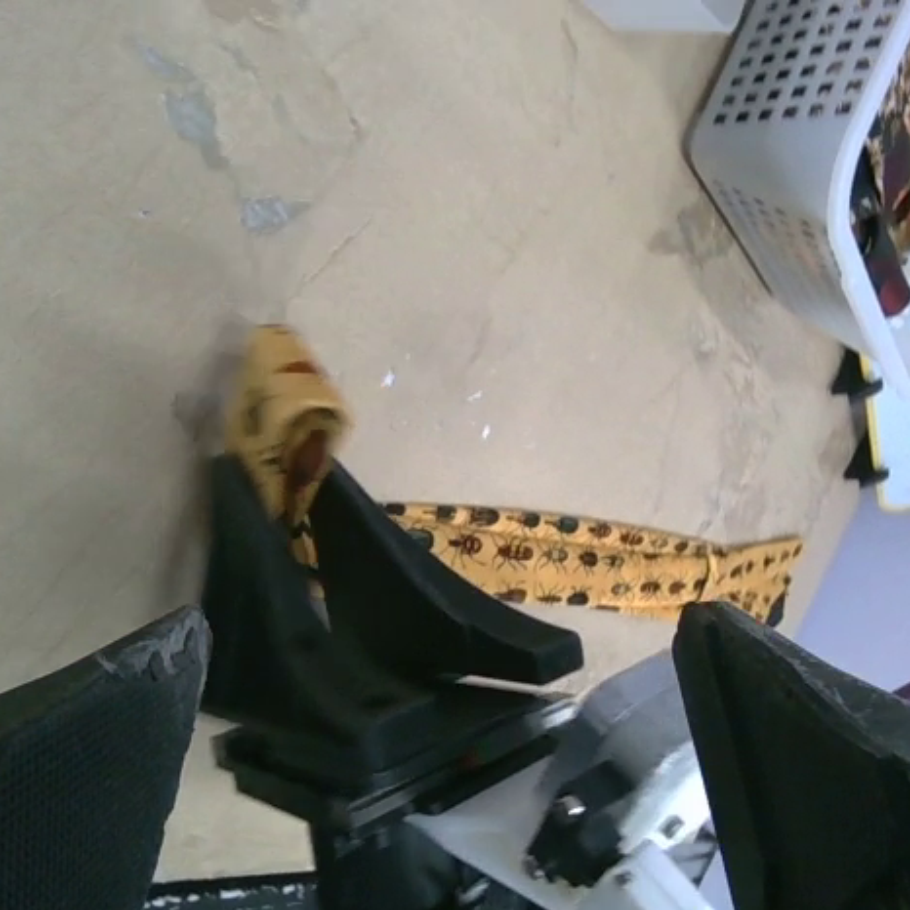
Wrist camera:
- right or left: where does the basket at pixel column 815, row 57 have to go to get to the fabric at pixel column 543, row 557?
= left
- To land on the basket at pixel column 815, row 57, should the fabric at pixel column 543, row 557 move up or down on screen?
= up
